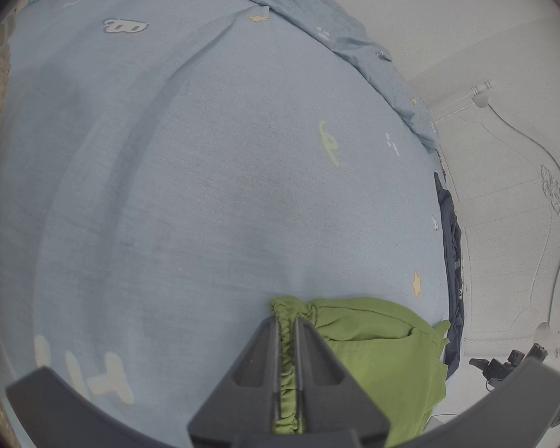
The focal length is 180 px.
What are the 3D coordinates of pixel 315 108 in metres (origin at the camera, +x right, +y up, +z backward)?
(0.035, 0.119, -0.159)

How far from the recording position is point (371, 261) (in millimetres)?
147

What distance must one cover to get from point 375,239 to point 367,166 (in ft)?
0.285

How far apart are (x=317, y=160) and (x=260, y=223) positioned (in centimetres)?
7.7

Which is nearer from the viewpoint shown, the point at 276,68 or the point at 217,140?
the point at 217,140

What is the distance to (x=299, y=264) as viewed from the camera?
0.346ft

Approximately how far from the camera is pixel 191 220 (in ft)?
0.257

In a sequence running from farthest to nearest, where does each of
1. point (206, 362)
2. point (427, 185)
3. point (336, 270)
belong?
point (427, 185), point (336, 270), point (206, 362)

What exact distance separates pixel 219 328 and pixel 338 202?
122 millimetres

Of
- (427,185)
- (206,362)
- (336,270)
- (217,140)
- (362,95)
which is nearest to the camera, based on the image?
(206,362)

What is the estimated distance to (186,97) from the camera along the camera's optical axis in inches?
3.50

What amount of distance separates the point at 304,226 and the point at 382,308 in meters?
0.103

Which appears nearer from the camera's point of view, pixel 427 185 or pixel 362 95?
pixel 362 95

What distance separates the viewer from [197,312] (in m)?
0.070

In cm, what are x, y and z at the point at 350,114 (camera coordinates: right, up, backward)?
(9.1, 14.6, -20.0)

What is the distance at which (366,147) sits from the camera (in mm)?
198

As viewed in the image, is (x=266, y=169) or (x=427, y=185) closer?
(x=266, y=169)

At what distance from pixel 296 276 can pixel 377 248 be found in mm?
102

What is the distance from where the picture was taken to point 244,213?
0.094 metres

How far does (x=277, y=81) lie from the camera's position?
0.456 ft

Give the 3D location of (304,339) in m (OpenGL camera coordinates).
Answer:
(0.010, -0.051, -0.068)

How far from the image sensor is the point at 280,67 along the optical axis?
149 mm
